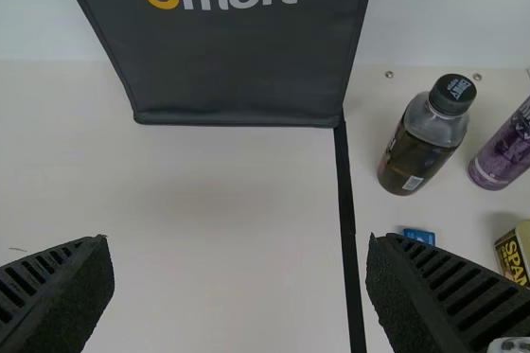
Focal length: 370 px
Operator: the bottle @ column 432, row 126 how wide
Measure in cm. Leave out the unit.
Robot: 6.6
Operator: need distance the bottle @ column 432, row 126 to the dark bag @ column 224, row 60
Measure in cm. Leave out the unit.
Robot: 24.8
